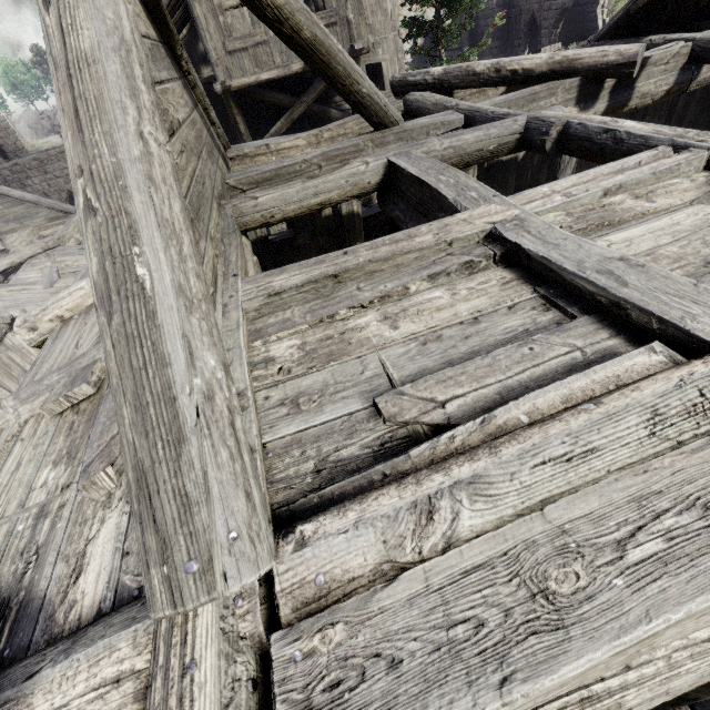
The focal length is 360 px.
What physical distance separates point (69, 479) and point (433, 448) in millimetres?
2241

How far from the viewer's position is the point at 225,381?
144 cm

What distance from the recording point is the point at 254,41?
36.9ft

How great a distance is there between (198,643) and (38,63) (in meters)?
119

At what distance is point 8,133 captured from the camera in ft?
81.0

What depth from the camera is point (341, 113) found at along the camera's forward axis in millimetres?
14383

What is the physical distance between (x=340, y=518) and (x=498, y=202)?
3033 millimetres

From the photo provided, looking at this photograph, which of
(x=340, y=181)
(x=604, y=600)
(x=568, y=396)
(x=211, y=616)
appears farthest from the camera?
(x=340, y=181)

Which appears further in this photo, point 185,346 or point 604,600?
point 185,346

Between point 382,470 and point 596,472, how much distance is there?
0.83 m

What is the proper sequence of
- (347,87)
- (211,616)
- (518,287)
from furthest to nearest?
1. (347,87)
2. (518,287)
3. (211,616)

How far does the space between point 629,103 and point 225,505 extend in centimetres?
947

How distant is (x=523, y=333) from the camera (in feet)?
7.11

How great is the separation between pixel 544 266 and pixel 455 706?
238 cm

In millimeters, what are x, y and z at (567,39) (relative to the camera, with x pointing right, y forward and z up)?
(14531, 24281, 21588)

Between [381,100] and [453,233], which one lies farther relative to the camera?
[381,100]

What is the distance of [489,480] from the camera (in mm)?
1325

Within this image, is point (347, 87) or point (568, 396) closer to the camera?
point (568, 396)

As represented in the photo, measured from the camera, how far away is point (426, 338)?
230cm

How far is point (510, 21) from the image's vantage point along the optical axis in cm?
2438

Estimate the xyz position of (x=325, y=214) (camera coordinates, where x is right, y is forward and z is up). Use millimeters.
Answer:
(-745, 9000, 3558)

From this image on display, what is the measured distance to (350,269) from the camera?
278 centimetres

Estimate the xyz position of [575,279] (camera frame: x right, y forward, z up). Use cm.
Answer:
(138, 222, 47)
